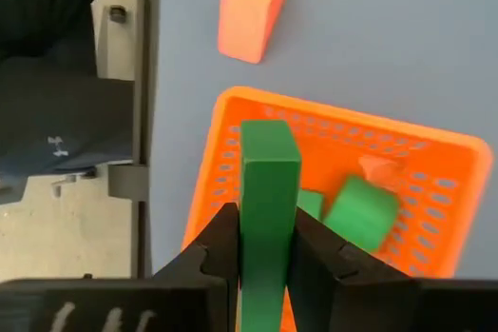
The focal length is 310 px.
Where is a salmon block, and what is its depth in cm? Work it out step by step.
Location: (246, 20)
Opposite edges: (218, 24), (274, 26)
Span in pixels = sqrt((274 - 218)**2 + (26 - 24)**2) = 56 px
True span ~ 3.5 cm
Depth = focal length * true span / span in pixels = 310 * 3.5 / 56 = 19.4 cm
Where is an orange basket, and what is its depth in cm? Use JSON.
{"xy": [436, 166], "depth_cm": 13.9}
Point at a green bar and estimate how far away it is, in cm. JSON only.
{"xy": [265, 195], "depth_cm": 7.5}
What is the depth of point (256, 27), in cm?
17.9
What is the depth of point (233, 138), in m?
0.160
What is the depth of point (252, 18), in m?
0.177
